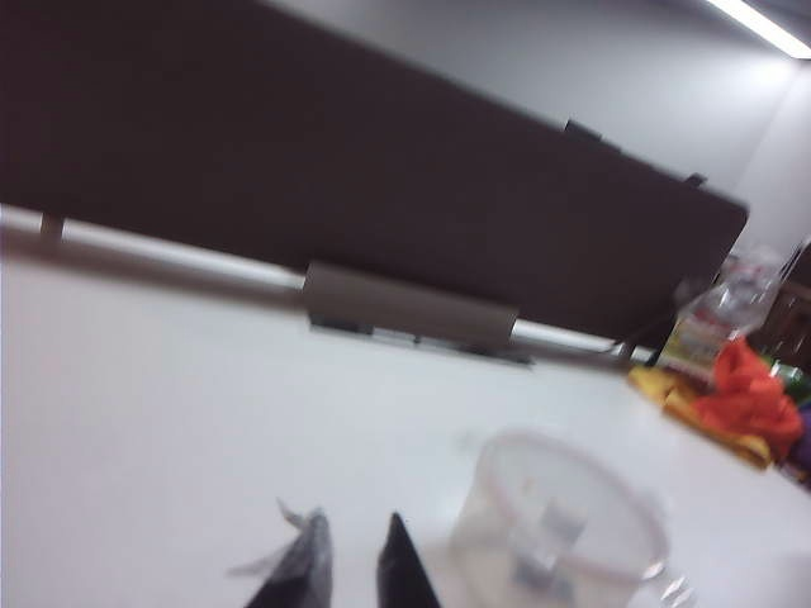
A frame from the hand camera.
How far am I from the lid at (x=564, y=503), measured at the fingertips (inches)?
Distance is 17.4 in.
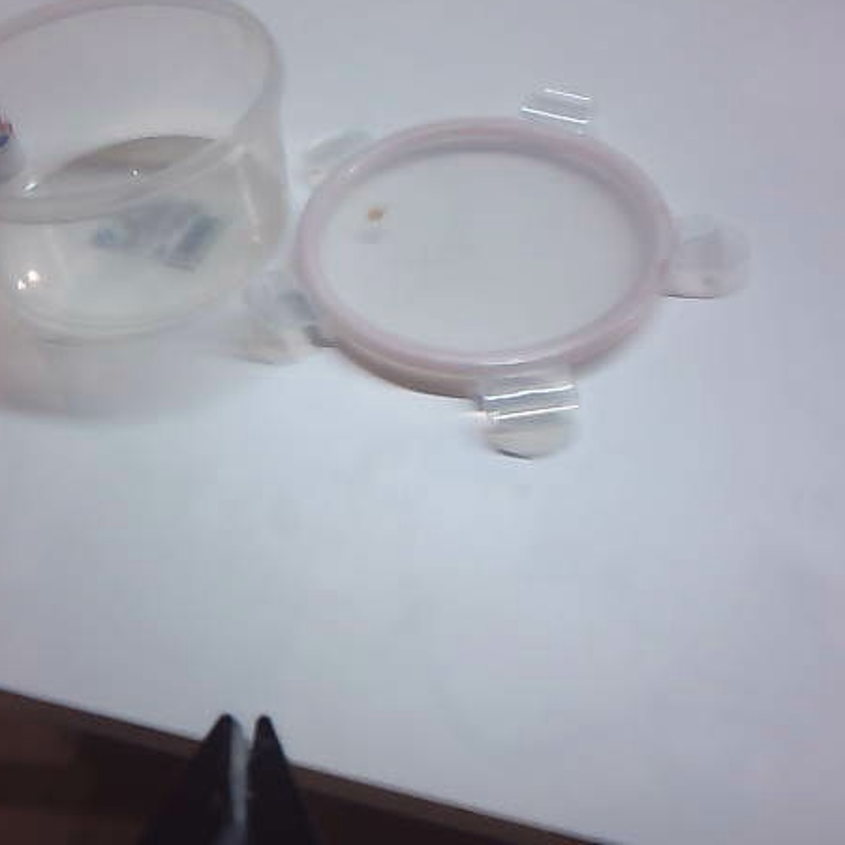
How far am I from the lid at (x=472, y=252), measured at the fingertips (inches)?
Distance is 11.7 in.
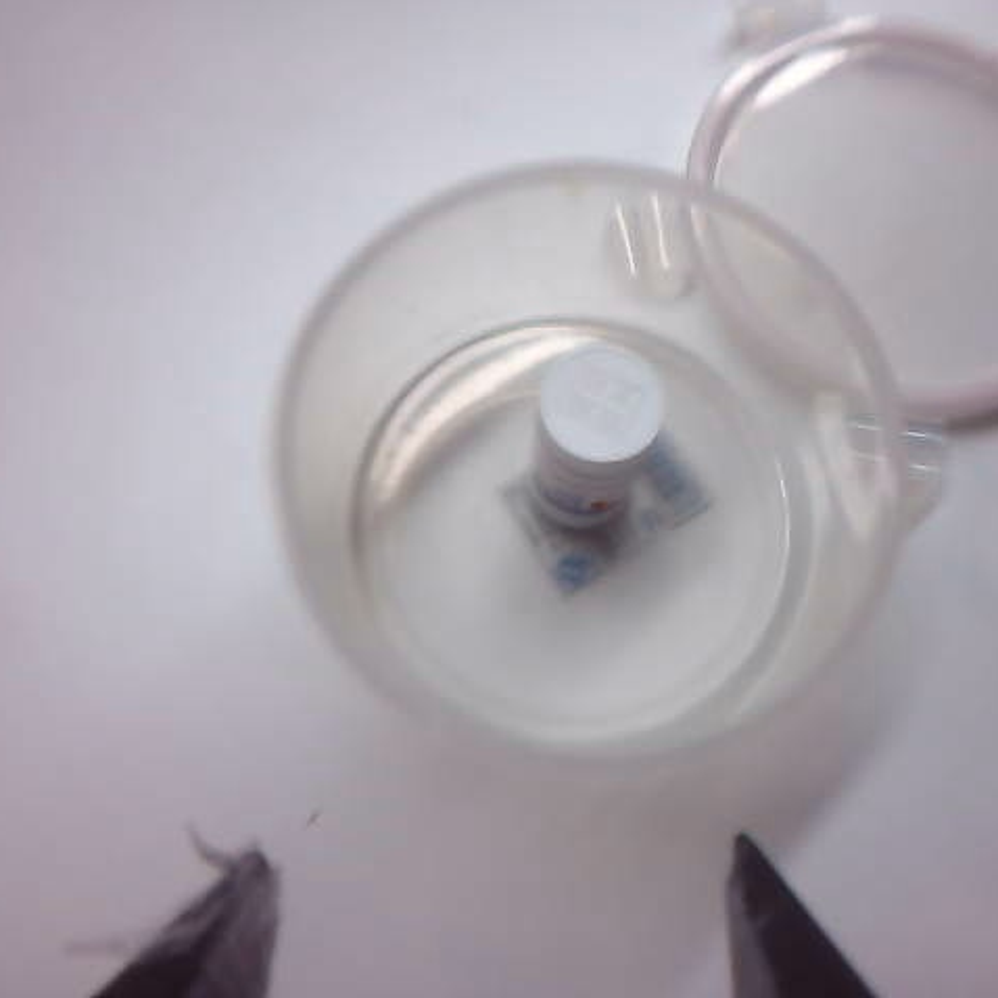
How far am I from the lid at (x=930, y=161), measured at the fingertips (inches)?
Distance is 12.8 in.
